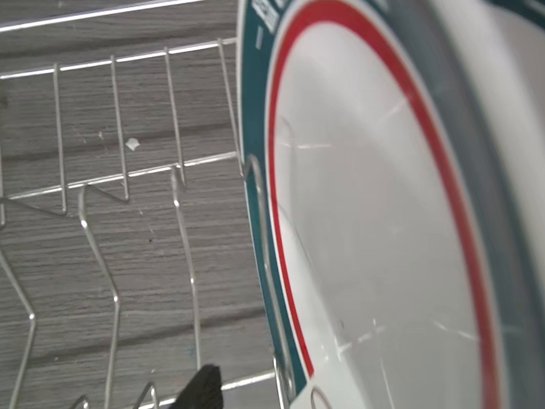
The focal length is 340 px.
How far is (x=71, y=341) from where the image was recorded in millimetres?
216

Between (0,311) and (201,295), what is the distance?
0.111 meters

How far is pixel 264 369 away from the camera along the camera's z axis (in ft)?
0.679

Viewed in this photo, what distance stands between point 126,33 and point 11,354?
7.41 inches

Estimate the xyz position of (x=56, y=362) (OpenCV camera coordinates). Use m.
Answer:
(-0.118, 0.082, 0.216)

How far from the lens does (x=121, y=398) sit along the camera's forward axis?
212 millimetres

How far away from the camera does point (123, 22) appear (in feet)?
0.759

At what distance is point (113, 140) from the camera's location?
0.735 feet

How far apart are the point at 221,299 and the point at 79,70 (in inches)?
6.28

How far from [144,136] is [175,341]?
116 millimetres

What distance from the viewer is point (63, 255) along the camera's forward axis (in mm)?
220

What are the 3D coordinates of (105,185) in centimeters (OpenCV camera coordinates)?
(-9.8, -1.1, 22.2)

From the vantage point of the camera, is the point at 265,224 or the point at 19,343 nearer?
the point at 265,224

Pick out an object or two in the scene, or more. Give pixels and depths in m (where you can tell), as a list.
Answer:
- large plate [363, 221]
- upright prongs [101, 254]: 0.219 m

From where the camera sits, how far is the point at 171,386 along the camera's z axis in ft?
0.691

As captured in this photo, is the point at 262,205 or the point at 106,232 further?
the point at 106,232

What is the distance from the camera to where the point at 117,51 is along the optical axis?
22.9 centimetres
